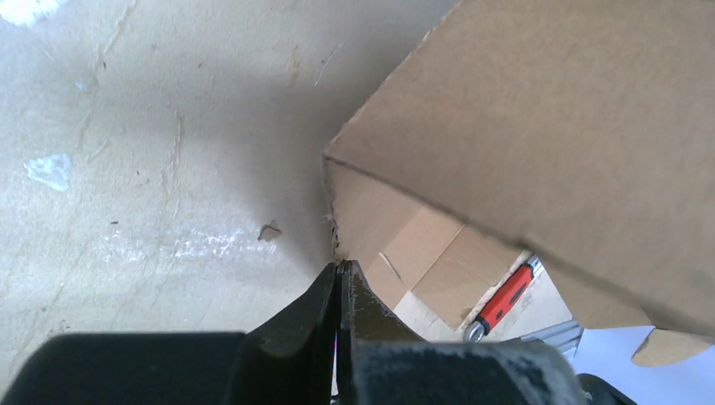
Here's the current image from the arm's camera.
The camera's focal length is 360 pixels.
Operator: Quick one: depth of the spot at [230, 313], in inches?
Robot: 9.6 in.
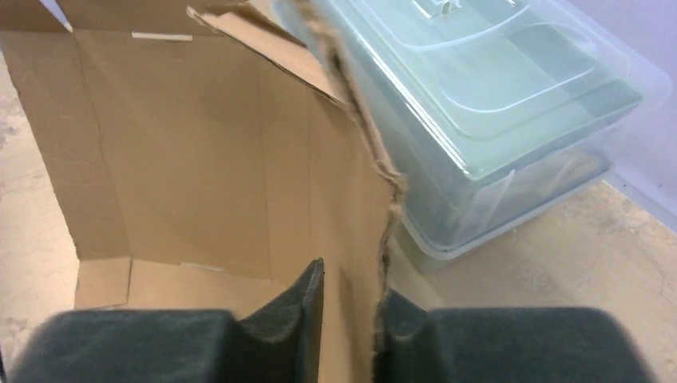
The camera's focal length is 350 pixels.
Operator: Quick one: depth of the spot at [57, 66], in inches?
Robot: 10.7 in.
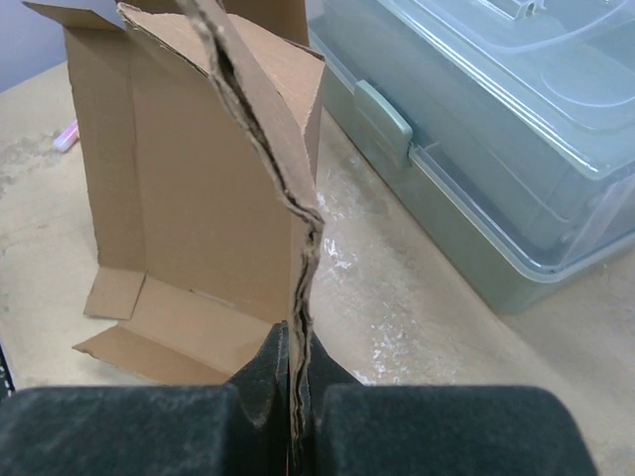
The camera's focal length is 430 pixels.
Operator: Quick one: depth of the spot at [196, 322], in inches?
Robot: 17.8 in.
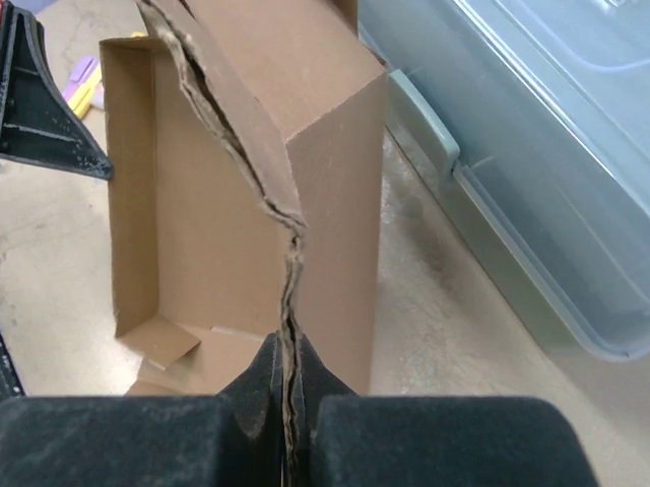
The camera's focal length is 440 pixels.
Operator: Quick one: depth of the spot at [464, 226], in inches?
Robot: 16.1 in.
